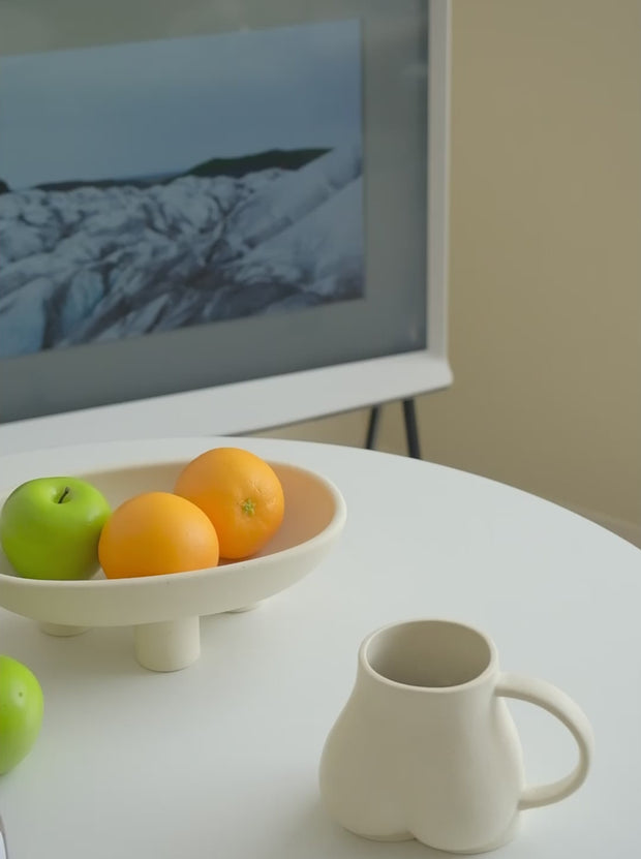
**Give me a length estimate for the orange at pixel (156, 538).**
Approximately 7.3 centimeters.

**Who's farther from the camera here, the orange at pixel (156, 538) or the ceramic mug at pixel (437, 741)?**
I think the orange.

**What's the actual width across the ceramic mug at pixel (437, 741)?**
The ceramic mug at pixel (437, 741): about 14.2 centimeters.

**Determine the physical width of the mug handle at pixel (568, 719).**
Looks like 5.2 centimeters.

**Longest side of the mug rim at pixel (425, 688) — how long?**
Roughly 7.4 centimeters.

